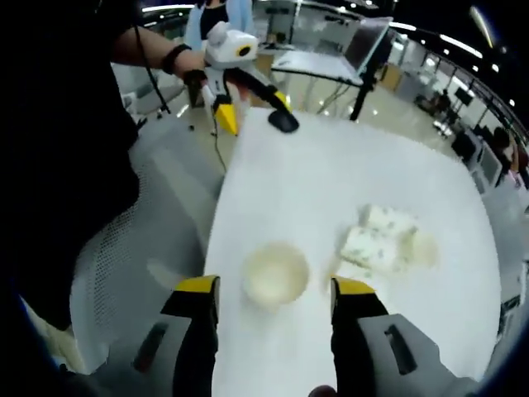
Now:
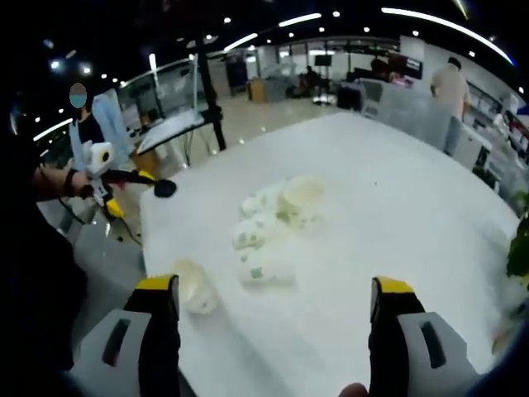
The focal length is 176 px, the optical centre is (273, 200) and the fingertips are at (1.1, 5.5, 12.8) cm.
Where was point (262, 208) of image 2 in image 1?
[386, 233]
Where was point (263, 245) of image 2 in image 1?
[372, 273]
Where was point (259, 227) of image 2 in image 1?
[378, 255]
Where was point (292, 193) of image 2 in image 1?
[420, 242]
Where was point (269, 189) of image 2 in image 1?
[400, 216]
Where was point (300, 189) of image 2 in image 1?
[424, 245]
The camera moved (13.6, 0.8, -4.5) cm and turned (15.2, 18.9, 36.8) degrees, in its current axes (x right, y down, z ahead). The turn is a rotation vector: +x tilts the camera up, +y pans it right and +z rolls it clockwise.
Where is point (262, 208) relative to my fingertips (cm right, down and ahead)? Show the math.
Match in image 1: (386, 233)
Lens distortion: too large to triangulate
Depth ≈ 31.4 cm
Right of the camera = (x - centre x) · depth / focal length = (262 - 273) · 31.4 / 176 = -2.0 cm
Down from the camera = (y - centre y) · depth / focal length = (208 - 200) · 31.4 / 176 = 1.4 cm
From the fingertips = (right, down, depth) - fingertips = (-2.0, 1.4, 31.4) - (1.1, 5.5, 12.8) = (-3.1, -4.1, 18.6) cm
Between the fingers? no
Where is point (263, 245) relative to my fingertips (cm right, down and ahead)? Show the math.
Match in image 1: (372, 273)
Lens distortion: too large to triangulate
Depth ≈ 25.3 cm
Right of the camera = (x - centre x) · depth / focal length = (263 - 273) · 25.3 / 176 = -1.4 cm
Down from the camera = (y - centre y) · depth / focal length = (245 - 200) · 25.3 / 176 = 6.5 cm
From the fingertips = (right, down, depth) - fingertips = (-1.4, 6.5, 25.3) - (1.1, 5.5, 12.8) = (-2.5, 1.0, 12.5) cm
Between the fingers? no
